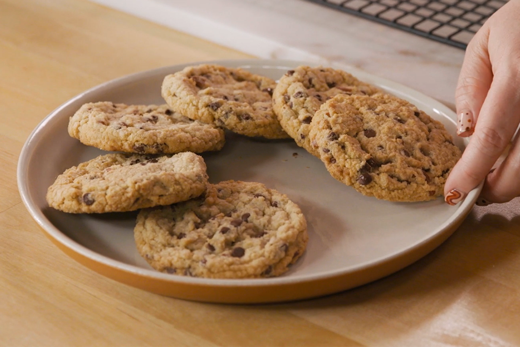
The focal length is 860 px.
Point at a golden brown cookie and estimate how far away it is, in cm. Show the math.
Pixel: (224, 234)
Edge pixels: (135, 240), (306, 227)
Apparent span = √((306 - 135)² + (240 - 227)²) = 171 px
Actual span ≈ 8.7 cm
Depth = focal length × actual span / apparent span = 860 × 8.7 / 171 = 43.8 cm
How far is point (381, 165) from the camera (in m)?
0.478
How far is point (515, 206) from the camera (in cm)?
50.4
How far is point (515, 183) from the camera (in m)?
0.475
